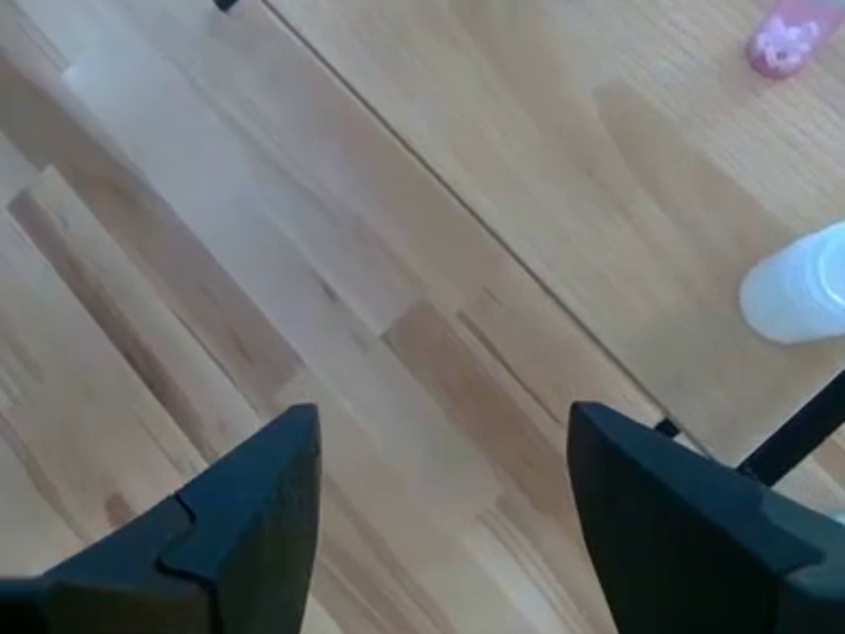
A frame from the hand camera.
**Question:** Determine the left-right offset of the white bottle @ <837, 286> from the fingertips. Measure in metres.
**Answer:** 0.122 metres to the right

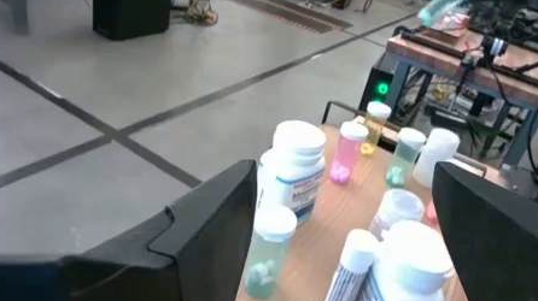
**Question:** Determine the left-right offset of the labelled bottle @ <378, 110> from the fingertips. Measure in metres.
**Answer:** 0.058 metres to the right

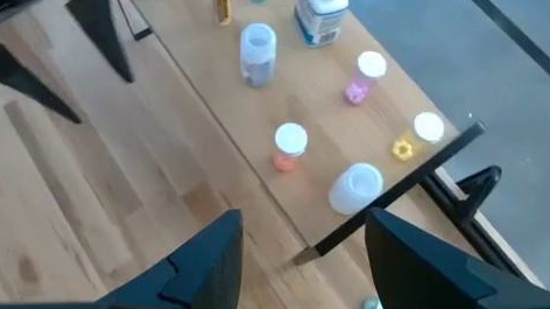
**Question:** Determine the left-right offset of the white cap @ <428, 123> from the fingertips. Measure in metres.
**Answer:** 0.121 metres to the right

